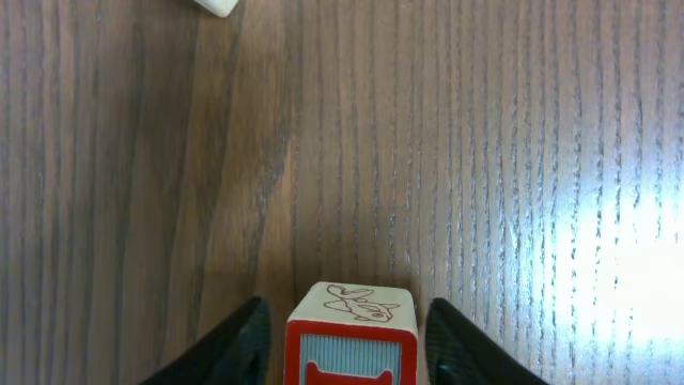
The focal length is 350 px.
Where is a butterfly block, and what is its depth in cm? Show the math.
Location: (353, 329)
Opposite edges: (286, 333), (417, 333)
Apparent span = 417 - 286 = 131 px
Real span ≈ 2.9 cm
Depth = focal length × real span / apparent span = 350 × 2.9 / 131 = 7.7 cm
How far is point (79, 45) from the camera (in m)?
0.12
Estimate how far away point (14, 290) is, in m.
0.12
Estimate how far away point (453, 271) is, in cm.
10.0
